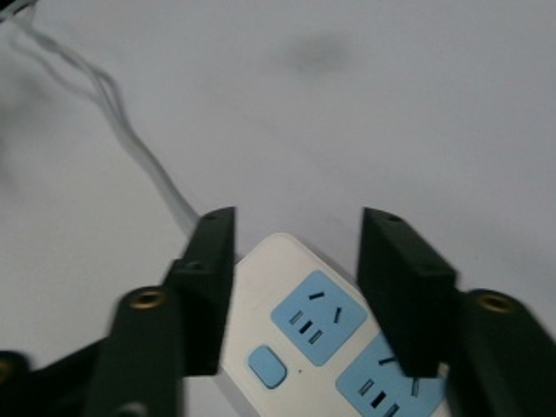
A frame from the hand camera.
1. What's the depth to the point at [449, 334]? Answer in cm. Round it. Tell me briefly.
Close to 7 cm.
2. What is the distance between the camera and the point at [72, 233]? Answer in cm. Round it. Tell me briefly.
27 cm or so.
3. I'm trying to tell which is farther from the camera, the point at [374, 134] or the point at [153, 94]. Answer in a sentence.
The point at [153, 94] is further.
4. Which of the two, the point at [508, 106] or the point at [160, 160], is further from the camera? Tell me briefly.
The point at [160, 160], I'd say.
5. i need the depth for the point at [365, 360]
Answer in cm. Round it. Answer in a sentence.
It's 16 cm away.
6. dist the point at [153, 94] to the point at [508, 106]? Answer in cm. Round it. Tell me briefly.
28 cm or so.
